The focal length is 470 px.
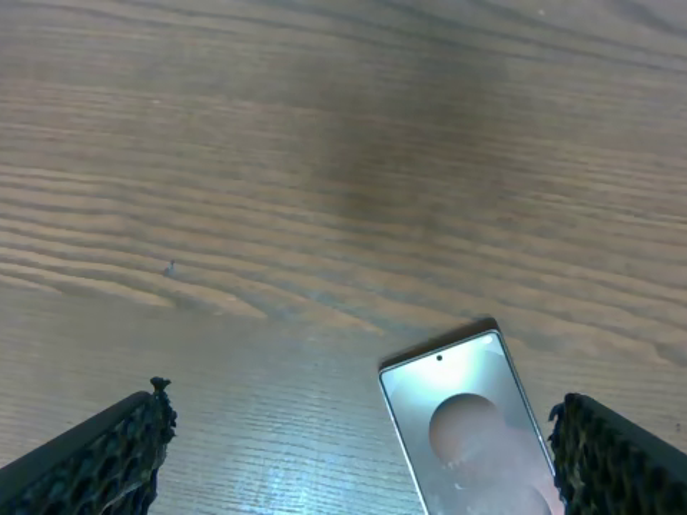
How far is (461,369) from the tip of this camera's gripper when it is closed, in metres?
0.192

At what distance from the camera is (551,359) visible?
0.279 meters

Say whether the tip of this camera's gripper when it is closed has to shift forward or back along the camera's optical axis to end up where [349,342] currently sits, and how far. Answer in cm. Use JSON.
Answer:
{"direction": "forward", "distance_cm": 19.3}

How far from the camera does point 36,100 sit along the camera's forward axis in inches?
12.91

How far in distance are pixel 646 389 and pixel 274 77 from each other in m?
0.310

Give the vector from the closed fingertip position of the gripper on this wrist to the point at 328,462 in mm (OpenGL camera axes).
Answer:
(-12, -90, -184)

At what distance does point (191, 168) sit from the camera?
313 mm

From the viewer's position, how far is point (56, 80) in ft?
1.080

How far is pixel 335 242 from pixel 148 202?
0.417ft

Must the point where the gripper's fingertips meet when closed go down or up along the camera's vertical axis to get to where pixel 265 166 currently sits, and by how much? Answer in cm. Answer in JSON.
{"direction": "up", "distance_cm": 9.4}

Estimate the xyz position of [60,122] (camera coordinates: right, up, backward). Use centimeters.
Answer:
(-19.3, 9.3, -32.4)

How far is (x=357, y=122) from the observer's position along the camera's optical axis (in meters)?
0.310

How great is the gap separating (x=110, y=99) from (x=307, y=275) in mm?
184

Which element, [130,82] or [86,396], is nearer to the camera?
[86,396]

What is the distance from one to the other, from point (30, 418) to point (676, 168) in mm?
440

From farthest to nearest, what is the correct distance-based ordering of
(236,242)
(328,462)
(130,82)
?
(130,82), (236,242), (328,462)

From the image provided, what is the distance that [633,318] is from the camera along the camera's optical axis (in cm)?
27.9

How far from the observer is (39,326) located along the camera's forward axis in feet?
0.997

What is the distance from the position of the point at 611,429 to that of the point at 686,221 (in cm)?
27.6

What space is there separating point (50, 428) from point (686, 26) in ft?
1.612

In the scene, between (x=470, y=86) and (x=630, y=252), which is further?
(x=470, y=86)

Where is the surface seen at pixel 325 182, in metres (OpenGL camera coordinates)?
(-0.011, 0.049, -0.305)

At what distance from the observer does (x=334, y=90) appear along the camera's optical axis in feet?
1.030

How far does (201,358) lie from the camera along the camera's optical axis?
0.294 metres

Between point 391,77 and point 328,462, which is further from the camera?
point 391,77

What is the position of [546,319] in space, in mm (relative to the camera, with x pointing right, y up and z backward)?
(125, -39, -282)

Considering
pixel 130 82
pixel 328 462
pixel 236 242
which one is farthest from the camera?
pixel 130 82
